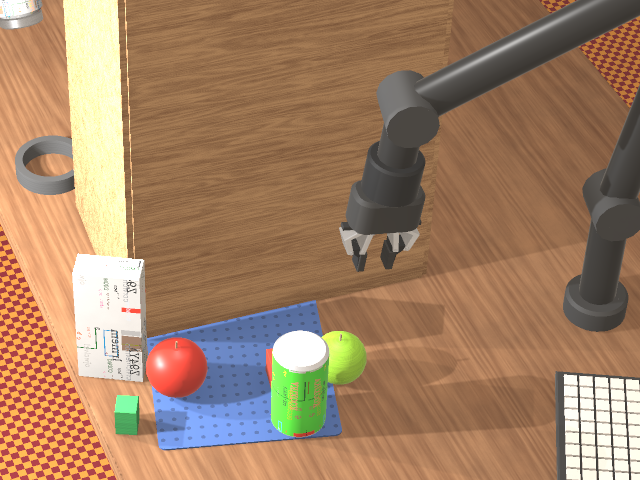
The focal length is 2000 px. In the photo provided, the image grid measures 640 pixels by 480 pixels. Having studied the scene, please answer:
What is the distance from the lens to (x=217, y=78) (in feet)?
7.412

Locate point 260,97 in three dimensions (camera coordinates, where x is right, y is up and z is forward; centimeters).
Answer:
(-6.8, 16.4, 230.0)

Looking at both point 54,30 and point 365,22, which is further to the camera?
point 54,30

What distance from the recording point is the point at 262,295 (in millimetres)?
2520

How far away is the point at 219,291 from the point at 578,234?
0.510 metres

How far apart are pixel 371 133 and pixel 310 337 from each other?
259mm

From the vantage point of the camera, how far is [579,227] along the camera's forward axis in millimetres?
2684

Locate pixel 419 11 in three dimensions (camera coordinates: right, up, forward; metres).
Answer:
(0.114, 0.262, 2.298)

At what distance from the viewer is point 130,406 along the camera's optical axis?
2364mm

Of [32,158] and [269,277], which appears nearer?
[269,277]

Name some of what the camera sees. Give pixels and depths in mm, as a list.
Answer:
- block [127,415]: 2360 mm

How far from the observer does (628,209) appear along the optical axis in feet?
7.889

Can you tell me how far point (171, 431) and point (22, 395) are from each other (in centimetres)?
119.8

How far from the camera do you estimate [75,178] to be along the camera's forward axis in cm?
263.8

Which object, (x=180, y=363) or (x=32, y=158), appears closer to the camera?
(x=180, y=363)

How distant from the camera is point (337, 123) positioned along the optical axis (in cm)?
236.9

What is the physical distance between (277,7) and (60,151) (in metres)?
0.629

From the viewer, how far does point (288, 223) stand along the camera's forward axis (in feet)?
8.043
